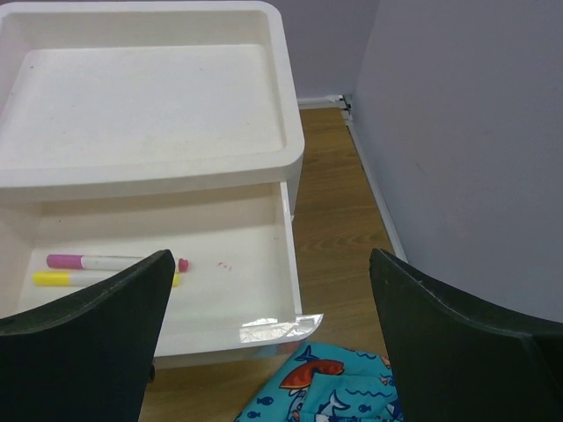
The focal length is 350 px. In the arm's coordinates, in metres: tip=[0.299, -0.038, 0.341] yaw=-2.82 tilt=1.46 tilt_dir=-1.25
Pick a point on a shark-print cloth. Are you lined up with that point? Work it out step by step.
Shark-print cloth: pixel (327, 382)
Going straight down, the gripper lands at: (266, 326)
Offset right in the picture ≈ 0.076 m
Offset up in the picture ≈ -0.007 m
Picture right, in the arm's axes = (cos(yaw), sin(yaw)) = (cos(-2.82), sin(-2.82)) = (-0.949, -0.316)
Picture up, in the arm's axes = (-sin(yaw), cos(yaw)) = (0.316, -0.949)
Move = offset right × picture right + offset up × picture up = 0.076 × (-0.949, -0.316) + (-0.007) × (0.316, -0.949) = (-0.074, -0.017) m
Goal = tip + move = (0.299, -0.038) + (-0.074, -0.017) = (0.225, -0.055) m
Distance to move = √((-0.074)² + (-0.017)²) = 0.076 m
Lined up (within 0.02 m)? 0.076 ≥ 0.02, so no
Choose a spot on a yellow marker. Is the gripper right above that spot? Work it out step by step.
Yellow marker: pixel (75, 279)
Going straight down, the gripper lands at: (266, 326)
Offset right in the picture ≈ -0.169 m
Offset up in the picture ≈ 0.053 m
Picture right, in the arm's axes = (cos(yaw), sin(yaw)) = (cos(-2.82), sin(-2.82)) = (-0.949, -0.316)
Picture up, in the arm's axes = (-sin(yaw), cos(yaw)) = (0.316, -0.949)
Move = offset right × picture right + offset up × picture up = -0.169 × (-0.949, -0.316) + 0.053 × (0.316, -0.949) = (0.177, 0.003) m
Goal = tip + move = (0.299, -0.038) + (0.177, 0.003) = (0.476, -0.035) m
Distance to move = √(0.177² + 0.003²) = 0.177 m
Lined up (within 0.02 m)? 0.177 ≥ 0.02, so no
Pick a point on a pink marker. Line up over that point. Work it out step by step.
Pink marker: pixel (62, 261)
Going straight down, the gripper lands at: (266, 326)
Offset right in the picture ≈ -0.182 m
Offset up in the picture ≈ 0.067 m
Picture right, in the arm's axes = (cos(yaw), sin(yaw)) = (cos(-2.82), sin(-2.82)) = (-0.949, -0.316)
Picture up, in the arm's axes = (-sin(yaw), cos(yaw)) = (0.316, -0.949)
Move = offset right × picture right + offset up × picture up = -0.182 × (-0.949, -0.316) + 0.067 × (0.316, -0.949) = (0.194, -0.006) m
Goal = tip + move = (0.299, -0.038) + (0.194, -0.006) = (0.493, -0.044) m
Distance to move = √(0.194² + (-0.006)²) = 0.194 m
Lined up to begin with (within 0.02 m)? 0.194 ≥ 0.02, so no
